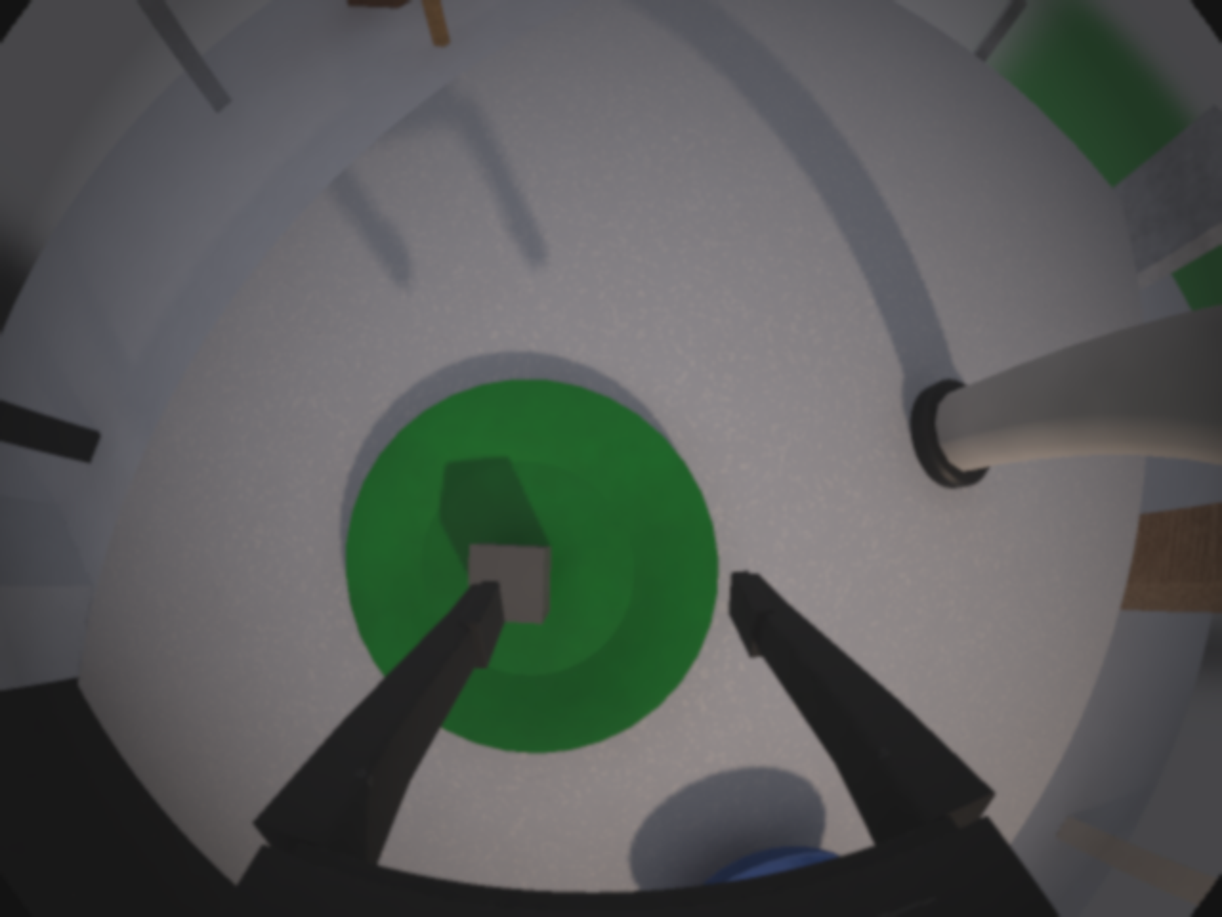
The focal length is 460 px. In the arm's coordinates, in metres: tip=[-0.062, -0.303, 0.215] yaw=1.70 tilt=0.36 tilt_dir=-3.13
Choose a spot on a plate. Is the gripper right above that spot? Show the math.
Plate: at (600, 556)
Where the gripper would land: (605, 570)
Offset right in the picture ≈ -0.003 m
Offset up in the picture ≈ 0.009 m
Picture right, in the arm's axes = (cos(yaw), sin(yaw)) = (cos(1.70), sin(1.70)) = (-0.129, 0.992)
Picture up, in the arm's axes = (-sin(yaw), cos(yaw)) = (-0.992, -0.129)
Move = offset right * picture right + offset up * picture up = -0.003 * (-0.129, 0.992) + 0.009 * (-0.992, -0.129) = (-0.009, -0.004) m
New position = tip + move = (-0.062, -0.303) + (-0.009, -0.004) = (-0.071, -0.307) m
Distance to move = sqrt((-0.009)^2 + (-0.004)^2) = 0.010 m
Lined up (within 0.02 m)? 0.010 < 0.02, so yes
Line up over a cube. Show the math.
Cube: at (514, 577)
Where the gripper would land: (605, 570)
Offset right in the picture ≈ -0.050 m
Offset up in the picture ≈ 0.000 m
Picture right, in the arm's axes = (cos(yaw), sin(yaw)) = (cos(1.70), sin(1.70)) = (-0.129, 0.992)
Picture up, in the arm's axes = (-sin(yaw), cos(yaw)) = (-0.992, -0.129)
Move = offset right * picture right + offset up * picture up = -0.050 * (-0.129, 0.992) + 0.000 * (-0.992, -0.129) = (0.006, -0.050) m
New position = tip + move = (-0.062, -0.303) + (0.006, -0.050) = (-0.056, -0.353) m
Distance to move = sqrt(0.006^2 + (-0.050)^2) = 0.050 m
Already lined up (within 0.02 m)? 0.050 >= 0.02, so no
